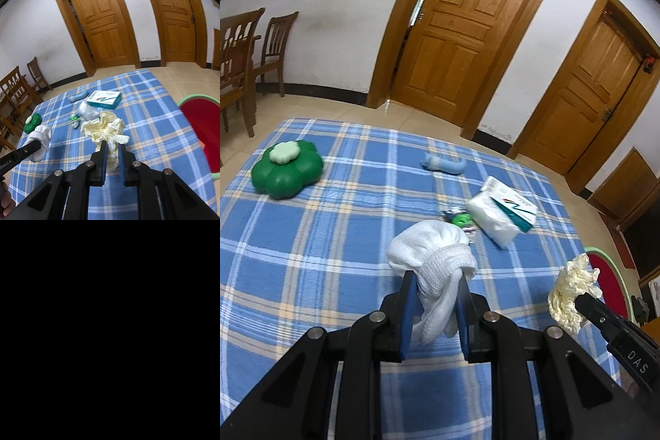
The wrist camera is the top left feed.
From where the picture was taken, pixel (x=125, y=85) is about 32 cm away.
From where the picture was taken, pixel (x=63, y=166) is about 18 cm away.
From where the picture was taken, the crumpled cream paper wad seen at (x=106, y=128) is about 14 cm away.
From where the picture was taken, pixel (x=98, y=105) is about 27 cm away.
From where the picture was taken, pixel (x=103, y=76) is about 172 cm away.
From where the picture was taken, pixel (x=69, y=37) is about 132 cm away.
